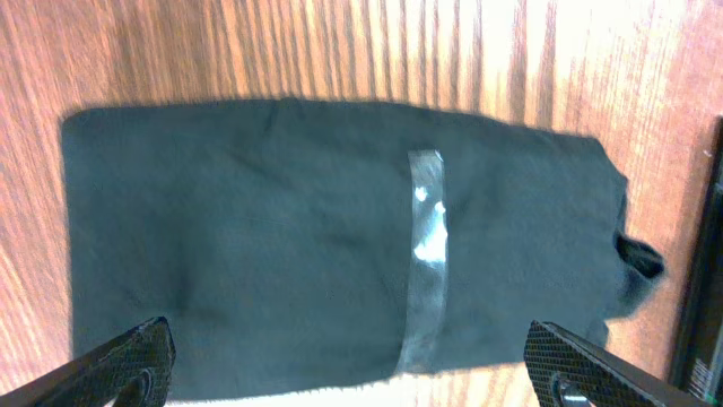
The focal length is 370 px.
I want to touch the black garment at x=285, y=159. How should I move, in my own frame, in cm?

To get to the black garment at x=285, y=159: 3.0 cm left, 2.5 cm up and 6.9 cm forward.

